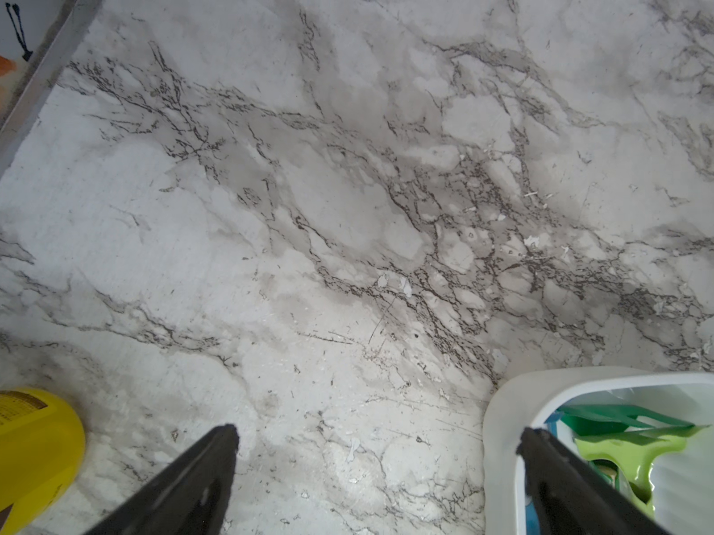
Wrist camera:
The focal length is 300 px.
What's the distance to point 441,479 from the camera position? 21.3 cm.
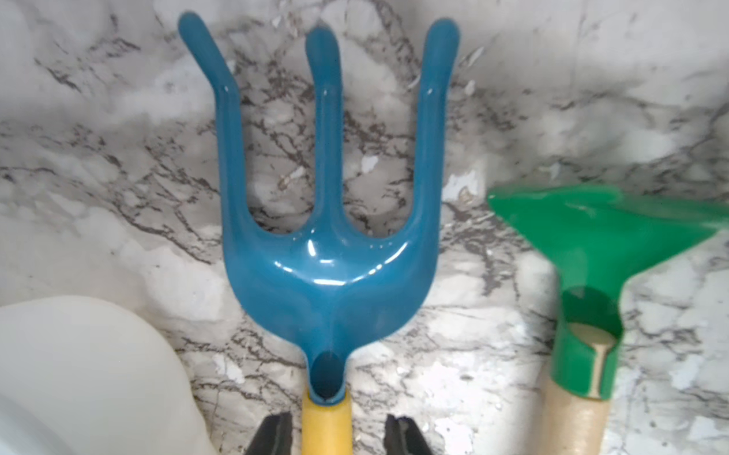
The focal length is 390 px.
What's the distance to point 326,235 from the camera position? 12.2 cm.
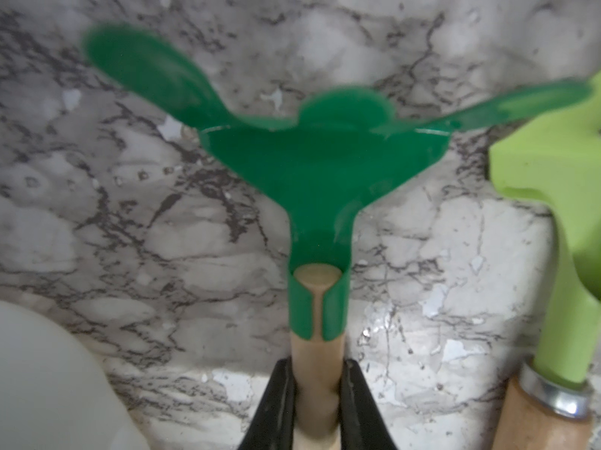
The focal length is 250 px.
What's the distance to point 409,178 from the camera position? 7.4 cm.
